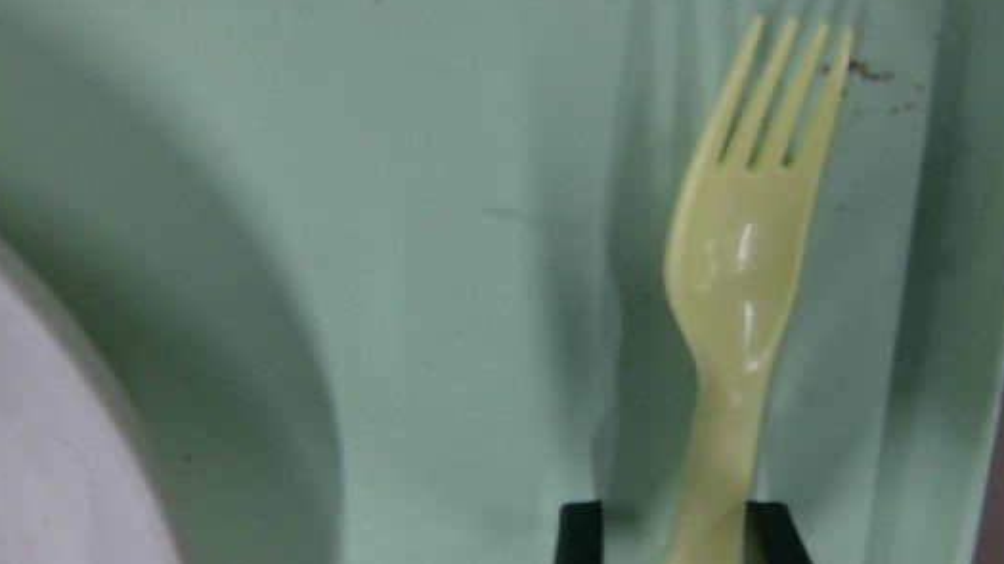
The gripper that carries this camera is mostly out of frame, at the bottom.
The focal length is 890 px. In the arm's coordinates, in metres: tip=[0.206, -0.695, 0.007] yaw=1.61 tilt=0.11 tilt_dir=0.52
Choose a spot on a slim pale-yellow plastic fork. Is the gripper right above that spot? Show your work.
Slim pale-yellow plastic fork: pixel (739, 238)
Spot straight below the gripper: (673, 559)
Error right in the picture ≈ 0.011 m
Error up in the picture ≈ 0.060 m
Picture right, in the arm's axes = (cos(yaw), sin(yaw)) = (cos(1.61), sin(1.61)) = (-0.039, 0.999)
Picture up, in the arm's axes = (-sin(yaw), cos(yaw)) = (-0.999, -0.039)
Move = error right × picture right + error up × picture up = 0.011 × (-0.039, 0.999) + 0.060 × (-0.999, -0.039) = (-0.060, 0.009) m
New position = tip + move = (0.206, -0.695) + (-0.060, 0.009) = (0.146, -0.686) m
Length of the move = √((-0.060)² + 0.009²) = 0.061 m
Lined up (within 0.02 m)? 0.061 ≥ 0.02, so no
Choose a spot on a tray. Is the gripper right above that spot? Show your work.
Tray: pixel (360, 58)
Spot straight below the gripper: (673, 559)
Error right in the picture ≈ -0.050 m
Error up in the picture ≈ 0.090 m
Picture right, in the arm's axes = (cos(yaw), sin(yaw)) = (cos(1.61), sin(1.61)) = (-0.039, 0.999)
Picture up, in the arm's axes = (-sin(yaw), cos(yaw)) = (-0.999, -0.039)
Move = error right × picture right + error up × picture up = -0.050 × (-0.039, 0.999) + 0.090 × (-0.999, -0.039) = (-0.088, -0.053) m
New position = tip + move = (0.206, -0.695) + (-0.088, -0.053) = (0.118, -0.748) m
Length of the move = √((-0.088)² + (-0.053)²) = 0.103 m
Lined up (within 0.02 m)? 0.103 ≥ 0.02, so no
